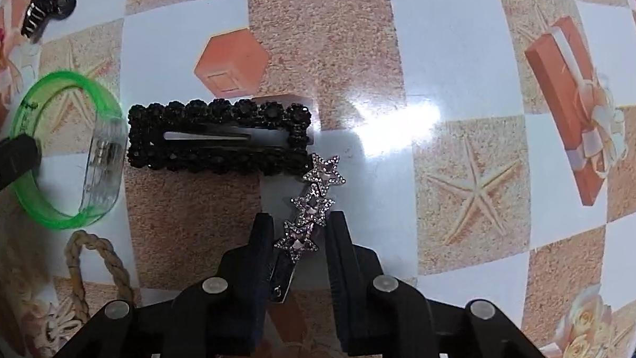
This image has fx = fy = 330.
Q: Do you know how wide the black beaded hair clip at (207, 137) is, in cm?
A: 2.9 centimetres.
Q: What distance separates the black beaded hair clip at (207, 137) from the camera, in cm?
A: 12.5 centimetres.
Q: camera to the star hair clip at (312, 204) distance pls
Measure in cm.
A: 12.5 centimetres.
